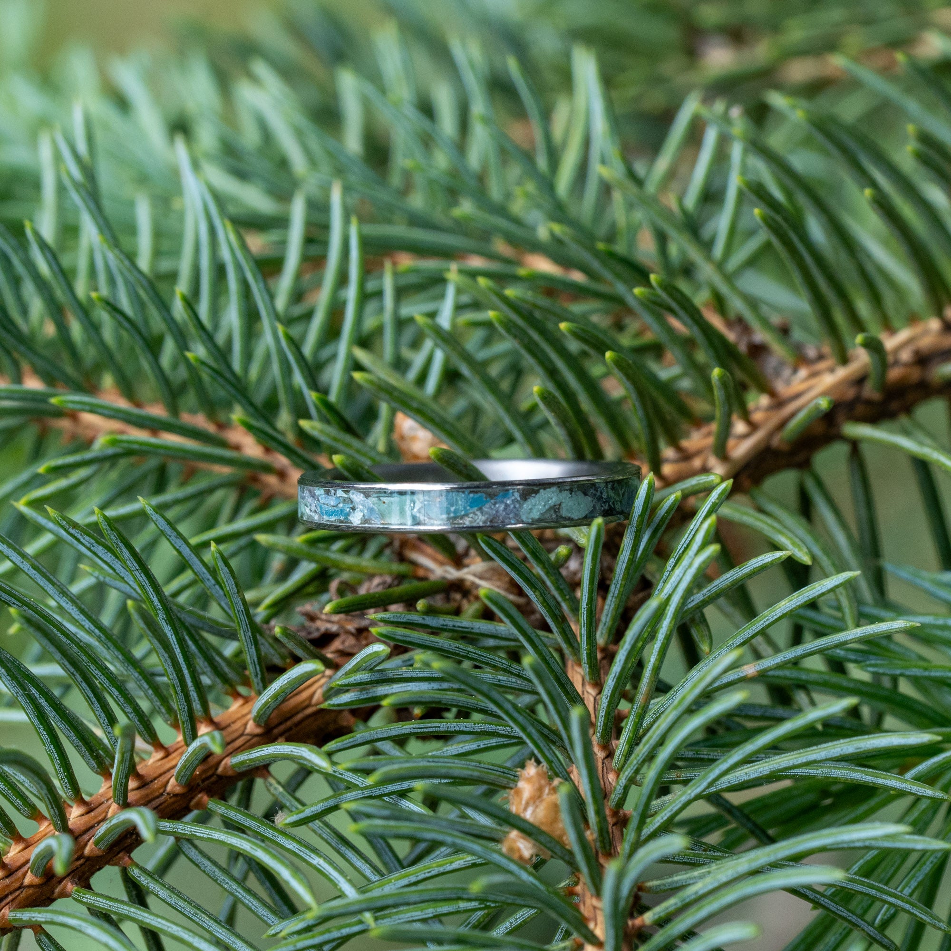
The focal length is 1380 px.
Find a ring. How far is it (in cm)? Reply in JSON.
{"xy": [471, 499], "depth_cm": 8.5}
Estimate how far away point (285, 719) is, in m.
0.09
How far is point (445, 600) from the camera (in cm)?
9.3
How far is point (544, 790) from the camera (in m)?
0.08
